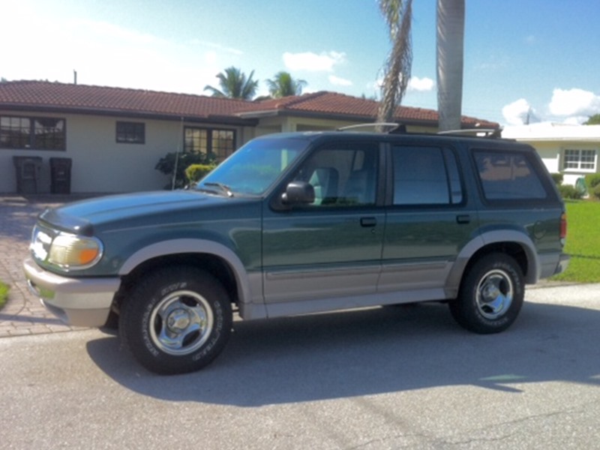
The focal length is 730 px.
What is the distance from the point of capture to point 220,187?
683cm

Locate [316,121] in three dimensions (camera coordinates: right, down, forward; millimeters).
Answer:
(522, -3341, 23688)

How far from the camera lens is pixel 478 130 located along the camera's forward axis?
8.23m

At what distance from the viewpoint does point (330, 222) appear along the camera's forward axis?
652 centimetres

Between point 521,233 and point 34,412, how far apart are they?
5093 millimetres

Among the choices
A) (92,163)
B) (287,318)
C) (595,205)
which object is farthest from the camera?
(595,205)

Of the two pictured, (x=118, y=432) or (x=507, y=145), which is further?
(x=507, y=145)

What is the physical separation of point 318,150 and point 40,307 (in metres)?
3.65

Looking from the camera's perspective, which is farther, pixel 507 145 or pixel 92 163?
pixel 92 163

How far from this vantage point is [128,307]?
229 inches

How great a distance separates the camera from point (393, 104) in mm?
16438

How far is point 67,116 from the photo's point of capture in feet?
73.4

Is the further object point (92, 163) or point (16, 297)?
point (92, 163)

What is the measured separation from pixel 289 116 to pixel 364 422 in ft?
60.6

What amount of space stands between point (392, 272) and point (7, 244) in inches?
306

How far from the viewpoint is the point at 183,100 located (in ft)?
86.2

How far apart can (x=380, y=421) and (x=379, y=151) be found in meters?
2.88

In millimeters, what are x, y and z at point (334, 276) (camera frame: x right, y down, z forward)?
(314, 462, 6574)

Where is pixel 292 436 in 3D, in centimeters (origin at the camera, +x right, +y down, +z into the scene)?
(-5, 139, 479)

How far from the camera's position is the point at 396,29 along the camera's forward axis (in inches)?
613

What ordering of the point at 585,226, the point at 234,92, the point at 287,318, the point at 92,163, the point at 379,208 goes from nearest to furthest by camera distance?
1. the point at 379,208
2. the point at 287,318
3. the point at 585,226
4. the point at 92,163
5. the point at 234,92

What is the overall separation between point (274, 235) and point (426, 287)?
1837 mm

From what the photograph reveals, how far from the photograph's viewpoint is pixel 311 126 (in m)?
24.1
